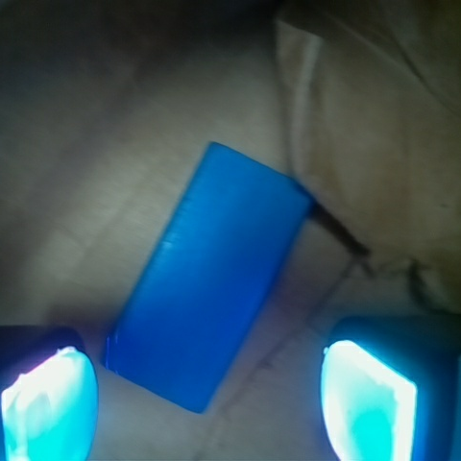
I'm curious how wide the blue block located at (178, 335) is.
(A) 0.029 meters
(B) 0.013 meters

A

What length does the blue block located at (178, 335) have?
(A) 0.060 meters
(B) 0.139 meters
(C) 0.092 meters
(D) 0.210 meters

A

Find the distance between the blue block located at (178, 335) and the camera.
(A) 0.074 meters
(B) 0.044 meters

A

